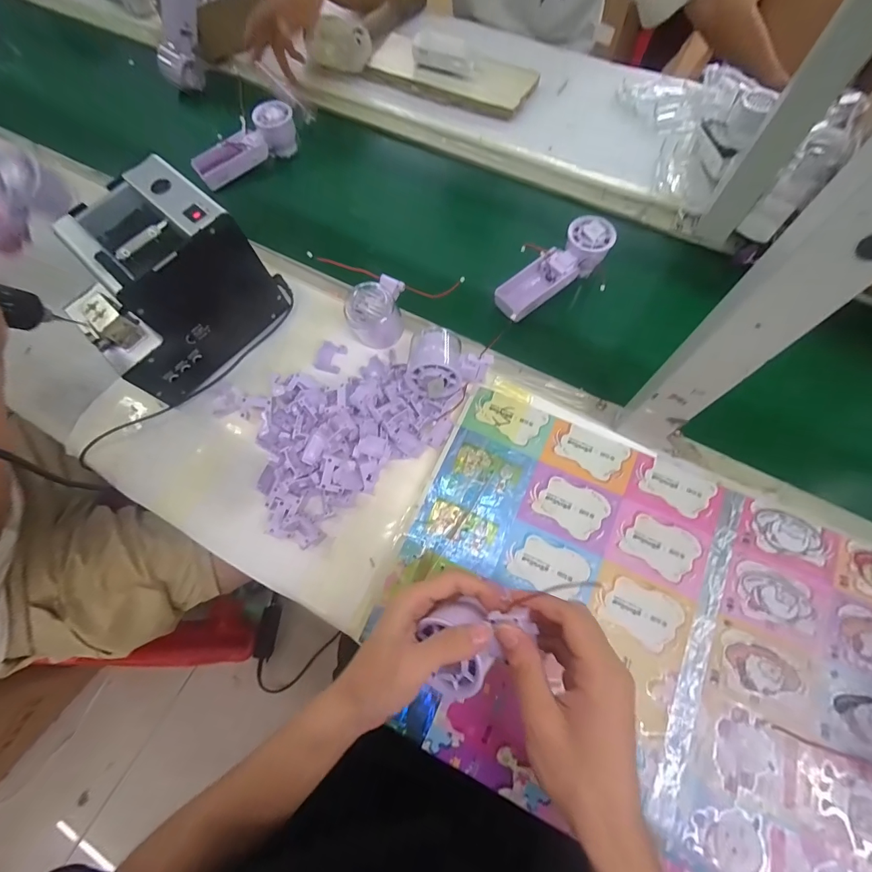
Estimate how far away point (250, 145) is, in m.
0.58
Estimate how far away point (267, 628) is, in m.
1.00
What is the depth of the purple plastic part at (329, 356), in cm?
47.2
